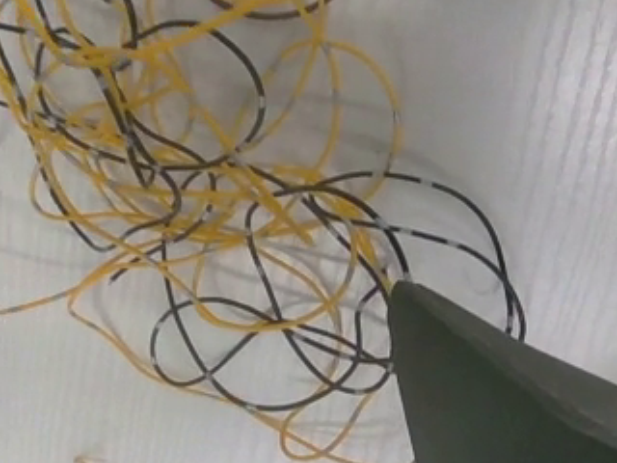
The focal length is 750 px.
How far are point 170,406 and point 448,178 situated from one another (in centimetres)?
11.8

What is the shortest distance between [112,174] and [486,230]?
0.360 feet

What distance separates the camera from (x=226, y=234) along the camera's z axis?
0.742 feet

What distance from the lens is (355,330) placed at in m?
0.23

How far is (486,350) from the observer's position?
0.362 feet

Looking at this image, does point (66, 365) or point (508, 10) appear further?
point (66, 365)

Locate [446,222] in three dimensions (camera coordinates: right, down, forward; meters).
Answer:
(0.037, -0.003, 0.216)

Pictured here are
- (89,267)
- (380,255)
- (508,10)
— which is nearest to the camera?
(508,10)

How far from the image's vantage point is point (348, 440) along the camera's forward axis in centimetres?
24.8

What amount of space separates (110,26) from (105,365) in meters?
0.11

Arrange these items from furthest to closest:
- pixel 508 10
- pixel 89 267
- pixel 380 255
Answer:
pixel 89 267, pixel 380 255, pixel 508 10

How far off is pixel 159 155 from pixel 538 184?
105 mm

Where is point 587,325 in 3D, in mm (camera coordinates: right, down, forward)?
(75, 25, 220)

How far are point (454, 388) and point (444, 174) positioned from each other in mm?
102

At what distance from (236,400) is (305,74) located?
10.8cm

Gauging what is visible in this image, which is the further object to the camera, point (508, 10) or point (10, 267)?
point (10, 267)

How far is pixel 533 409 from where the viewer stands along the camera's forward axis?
0.305ft

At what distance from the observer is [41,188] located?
0.778ft

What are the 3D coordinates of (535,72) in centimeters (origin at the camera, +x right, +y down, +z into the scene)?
(5.7, -4.1, 20.1)

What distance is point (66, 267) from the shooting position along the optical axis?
0.799ft

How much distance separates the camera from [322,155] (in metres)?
0.21

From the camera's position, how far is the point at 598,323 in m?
0.22

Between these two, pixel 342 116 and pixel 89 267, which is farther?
pixel 89 267
